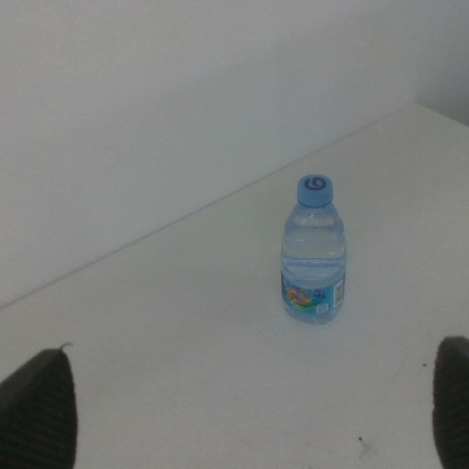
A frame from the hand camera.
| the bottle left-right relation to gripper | right |
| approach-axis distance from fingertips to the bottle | 381 mm |
